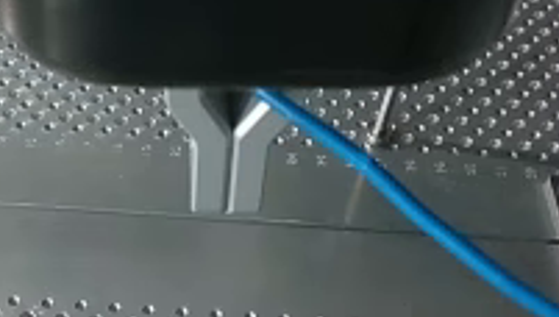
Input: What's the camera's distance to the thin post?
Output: 23.0 in.
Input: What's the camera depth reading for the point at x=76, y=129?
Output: 22.7 in.
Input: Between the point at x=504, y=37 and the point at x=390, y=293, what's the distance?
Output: 10.4 in.
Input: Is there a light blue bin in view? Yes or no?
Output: No.
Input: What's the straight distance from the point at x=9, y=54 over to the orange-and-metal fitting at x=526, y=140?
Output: Not in this picture.
